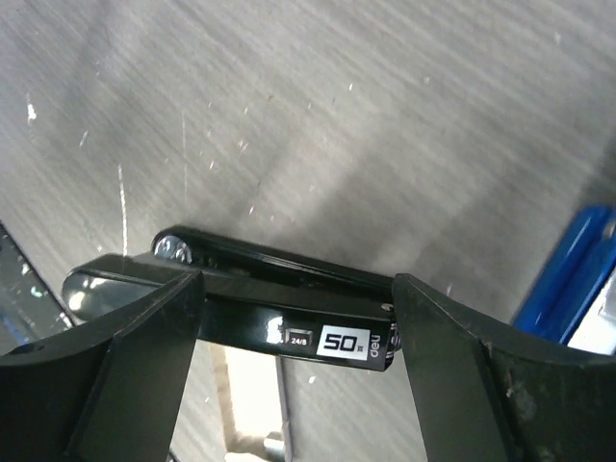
1. The spot at (187, 174) — depth?
21.6 centimetres
2. In this picture, how far from the camera is the spot at (471, 150)?
15.2 centimetres
3. How far would I have to move to get from the spot at (187, 174) to the spot at (430, 356) in a straight line?
16.5 centimetres
4. Need to know the nearer one: the spot at (533, 351) or the spot at (430, 356).
the spot at (533, 351)
